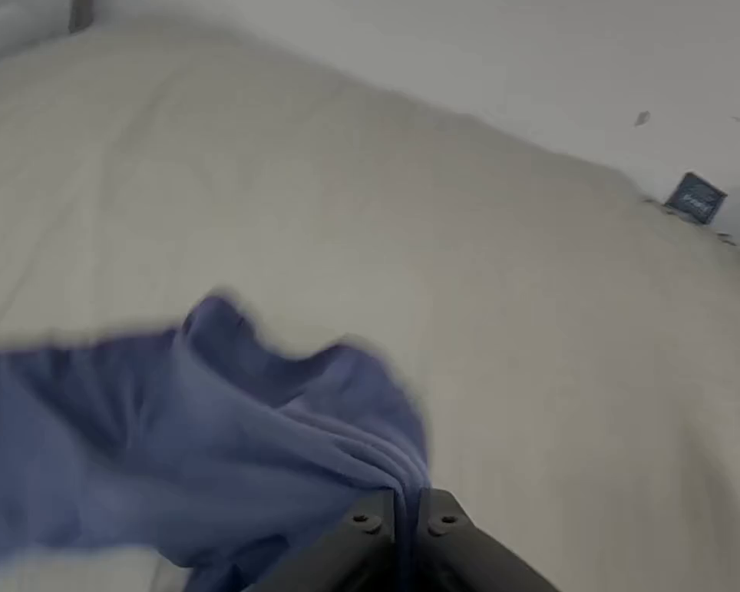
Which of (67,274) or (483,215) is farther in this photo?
(483,215)

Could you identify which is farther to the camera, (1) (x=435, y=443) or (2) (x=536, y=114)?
(2) (x=536, y=114)

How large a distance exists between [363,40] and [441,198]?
2.053ft

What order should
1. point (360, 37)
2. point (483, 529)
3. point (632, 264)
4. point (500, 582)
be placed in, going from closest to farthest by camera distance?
1. point (500, 582)
2. point (483, 529)
3. point (632, 264)
4. point (360, 37)

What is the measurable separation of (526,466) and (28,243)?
1.617 feet

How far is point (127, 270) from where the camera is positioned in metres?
0.35

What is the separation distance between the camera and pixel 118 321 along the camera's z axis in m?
0.32

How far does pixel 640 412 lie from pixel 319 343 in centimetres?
35.2

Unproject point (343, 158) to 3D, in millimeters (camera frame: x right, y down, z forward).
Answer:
(-39, -191, 587)

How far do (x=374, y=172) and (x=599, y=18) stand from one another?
759 mm

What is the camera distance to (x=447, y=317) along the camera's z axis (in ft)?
1.39

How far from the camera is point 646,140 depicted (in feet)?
3.18

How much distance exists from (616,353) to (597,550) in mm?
254

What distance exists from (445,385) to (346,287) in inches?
5.15

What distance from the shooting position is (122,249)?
36.4 cm

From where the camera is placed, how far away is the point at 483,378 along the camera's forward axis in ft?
1.25

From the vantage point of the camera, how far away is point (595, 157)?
103.7cm

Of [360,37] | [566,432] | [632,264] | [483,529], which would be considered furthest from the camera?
[360,37]

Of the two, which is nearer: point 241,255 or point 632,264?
point 241,255

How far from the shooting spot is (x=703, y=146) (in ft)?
3.06

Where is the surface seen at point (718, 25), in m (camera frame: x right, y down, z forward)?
(0.859, -0.697, 0.714)

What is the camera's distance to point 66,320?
11.75 inches

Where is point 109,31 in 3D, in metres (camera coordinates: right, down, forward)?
(-0.611, -0.602, 0.770)
